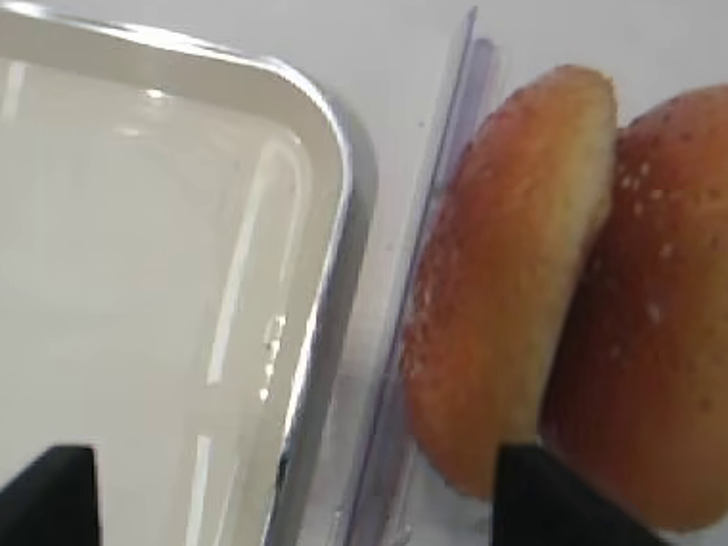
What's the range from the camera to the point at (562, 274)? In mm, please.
164 mm
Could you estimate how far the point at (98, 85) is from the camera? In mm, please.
254 mm
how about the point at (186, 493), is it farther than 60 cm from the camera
no
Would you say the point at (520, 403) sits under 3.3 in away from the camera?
no
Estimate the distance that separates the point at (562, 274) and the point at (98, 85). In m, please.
0.149 m
